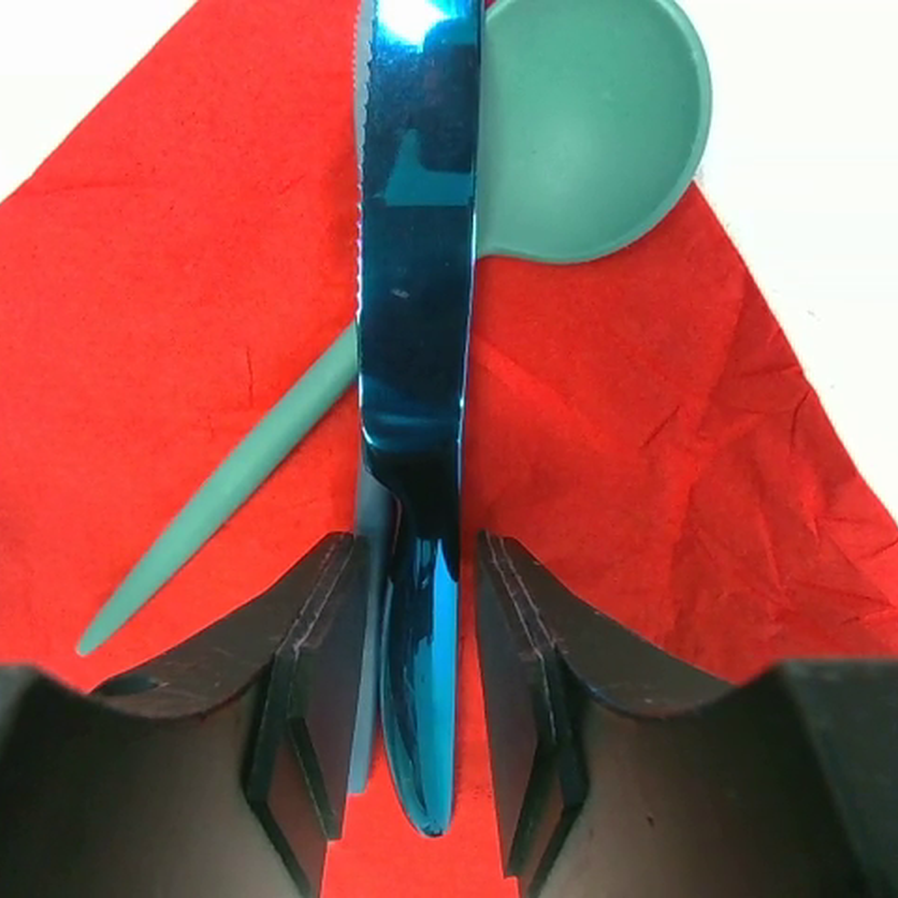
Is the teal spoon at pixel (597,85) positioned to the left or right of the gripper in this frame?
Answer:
right
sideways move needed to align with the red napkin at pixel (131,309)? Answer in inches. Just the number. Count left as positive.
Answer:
2.1
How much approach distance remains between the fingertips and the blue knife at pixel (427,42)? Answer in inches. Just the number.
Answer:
1.3
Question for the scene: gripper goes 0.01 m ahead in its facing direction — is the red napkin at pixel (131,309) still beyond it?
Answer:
yep
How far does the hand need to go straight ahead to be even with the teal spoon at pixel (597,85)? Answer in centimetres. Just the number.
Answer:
3.7
